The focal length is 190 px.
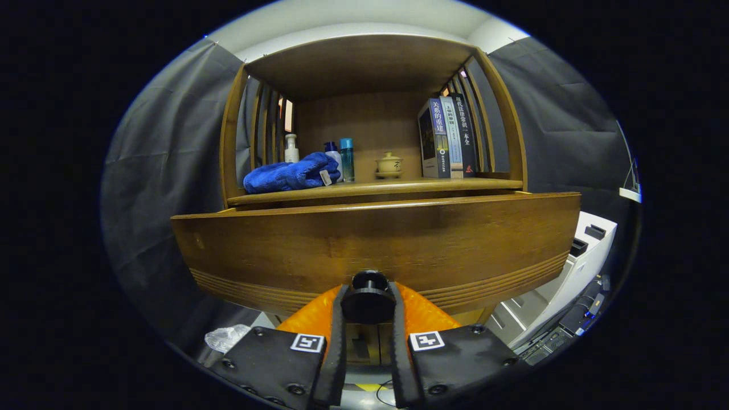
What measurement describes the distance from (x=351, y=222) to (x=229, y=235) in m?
0.130

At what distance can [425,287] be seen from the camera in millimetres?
158

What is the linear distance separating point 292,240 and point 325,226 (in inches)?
1.32

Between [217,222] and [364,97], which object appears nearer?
[217,222]

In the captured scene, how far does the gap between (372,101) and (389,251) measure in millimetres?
634

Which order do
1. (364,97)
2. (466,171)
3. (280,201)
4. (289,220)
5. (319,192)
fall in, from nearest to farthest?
(289,220)
(319,192)
(280,201)
(466,171)
(364,97)

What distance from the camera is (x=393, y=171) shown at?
522 millimetres

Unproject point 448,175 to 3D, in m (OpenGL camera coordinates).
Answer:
(0.193, 0.105, -0.423)

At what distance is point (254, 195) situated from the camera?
312mm

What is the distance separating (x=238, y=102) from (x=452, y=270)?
0.509 meters

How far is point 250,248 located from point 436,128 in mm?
466

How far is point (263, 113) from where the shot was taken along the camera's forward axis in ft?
1.230

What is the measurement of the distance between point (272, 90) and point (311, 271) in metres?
0.588

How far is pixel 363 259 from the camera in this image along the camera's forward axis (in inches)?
5.99

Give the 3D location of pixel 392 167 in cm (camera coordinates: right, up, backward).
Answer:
(6.5, 14.7, -51.7)

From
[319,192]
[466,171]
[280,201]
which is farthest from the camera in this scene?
[466,171]

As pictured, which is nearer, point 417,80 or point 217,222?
point 217,222

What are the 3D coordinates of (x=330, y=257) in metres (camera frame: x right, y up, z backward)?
(-0.034, -0.043, -0.151)

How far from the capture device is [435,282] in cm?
15.7

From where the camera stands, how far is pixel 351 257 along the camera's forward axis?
152mm

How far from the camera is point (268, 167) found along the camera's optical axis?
1.192 ft

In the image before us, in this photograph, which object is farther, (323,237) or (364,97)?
(364,97)

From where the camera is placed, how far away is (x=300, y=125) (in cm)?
58.5
